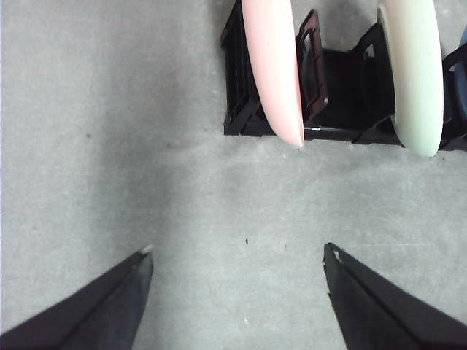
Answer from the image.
Operator: Tell me which way, left or right, the TCP should go for the black rack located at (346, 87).
Robot: right
Operator: Teleop check — nudging the hand 700 millimeters forward, would it still be short of the black rack?
Robot: no
Operator: What vertical offset, in the gripper frame, lies between the black rack and the gripper's approach axis?
Robot: 30 millimeters up
